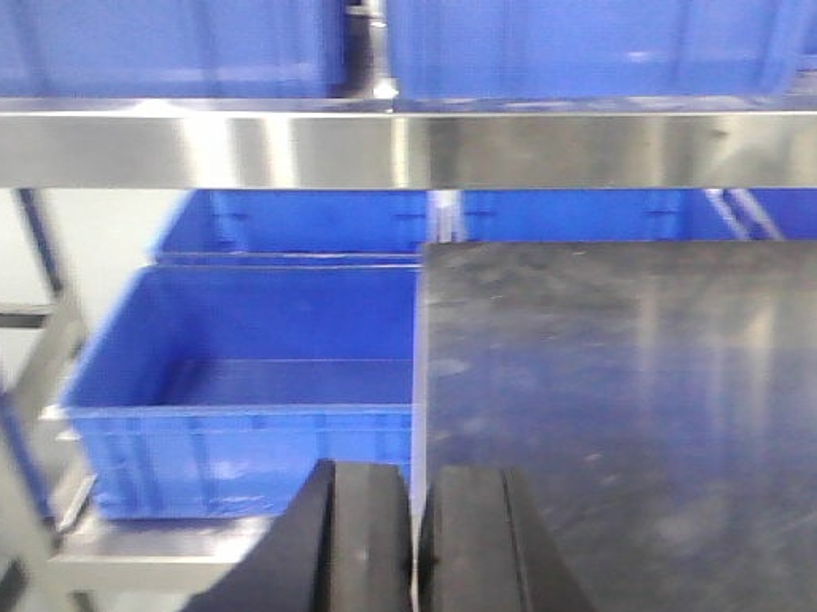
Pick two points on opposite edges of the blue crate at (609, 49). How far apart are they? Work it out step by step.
Actual size ≈ 32.1 cm
Opposite edges: (390, 49), (801, 49)
Size in the image = 801 − 390 = 411 px
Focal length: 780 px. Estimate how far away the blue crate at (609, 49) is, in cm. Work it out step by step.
Depth = focal length × actual size / size in the image = 780 × 32.1 / 411 = 60.9 cm
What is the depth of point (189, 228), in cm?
134.5
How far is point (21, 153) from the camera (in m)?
0.618
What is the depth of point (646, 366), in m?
0.494
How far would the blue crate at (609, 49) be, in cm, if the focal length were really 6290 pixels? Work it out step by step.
Depth = focal length × actual size / size in the image = 6290 × 32.1 / 411 = 491.3 cm
